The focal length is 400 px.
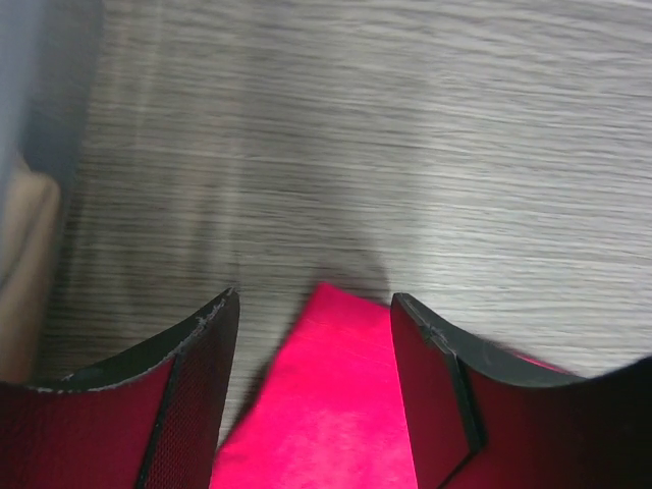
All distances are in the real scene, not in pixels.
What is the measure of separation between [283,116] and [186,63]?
3.5 cm

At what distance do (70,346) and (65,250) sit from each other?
39mm

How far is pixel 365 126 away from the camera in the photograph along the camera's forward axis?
0.142m

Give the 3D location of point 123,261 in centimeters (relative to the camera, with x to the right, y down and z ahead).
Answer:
(-7.4, 0.5, 14.6)

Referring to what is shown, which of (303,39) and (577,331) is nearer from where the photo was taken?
(303,39)

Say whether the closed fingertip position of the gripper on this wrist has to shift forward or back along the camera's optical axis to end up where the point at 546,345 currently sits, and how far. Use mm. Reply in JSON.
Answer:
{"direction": "forward", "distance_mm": 26}

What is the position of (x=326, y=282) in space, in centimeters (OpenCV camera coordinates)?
(0.0, 1.4, 15.6)

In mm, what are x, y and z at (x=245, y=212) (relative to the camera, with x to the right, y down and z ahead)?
(-30, -12, 145)

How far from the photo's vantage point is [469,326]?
16.8 cm

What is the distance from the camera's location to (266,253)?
15.0cm

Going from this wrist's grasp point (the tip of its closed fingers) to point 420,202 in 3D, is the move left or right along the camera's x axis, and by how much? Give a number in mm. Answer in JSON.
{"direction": "right", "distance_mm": 39}

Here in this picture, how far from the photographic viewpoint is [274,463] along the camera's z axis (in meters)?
0.174

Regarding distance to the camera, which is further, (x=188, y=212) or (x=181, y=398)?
(x=188, y=212)

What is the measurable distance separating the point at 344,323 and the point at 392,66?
3.82 inches

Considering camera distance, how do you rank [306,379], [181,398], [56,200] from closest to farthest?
[181,398]
[56,200]
[306,379]

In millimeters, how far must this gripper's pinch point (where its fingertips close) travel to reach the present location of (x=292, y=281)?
12

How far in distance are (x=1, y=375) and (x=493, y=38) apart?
8.21 inches

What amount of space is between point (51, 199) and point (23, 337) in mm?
52

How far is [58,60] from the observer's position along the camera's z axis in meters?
0.126

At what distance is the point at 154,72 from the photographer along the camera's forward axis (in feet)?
0.427

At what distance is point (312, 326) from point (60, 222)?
98 millimetres

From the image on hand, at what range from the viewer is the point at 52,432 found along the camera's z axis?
4.8 cm

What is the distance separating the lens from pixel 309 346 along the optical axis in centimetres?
16.2

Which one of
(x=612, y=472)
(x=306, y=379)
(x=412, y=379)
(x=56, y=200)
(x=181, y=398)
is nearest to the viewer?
(x=612, y=472)

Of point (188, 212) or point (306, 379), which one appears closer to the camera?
point (188, 212)

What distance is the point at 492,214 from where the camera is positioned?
6.13 inches

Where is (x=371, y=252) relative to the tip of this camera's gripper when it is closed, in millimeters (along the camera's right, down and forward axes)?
(20, -16, 5)
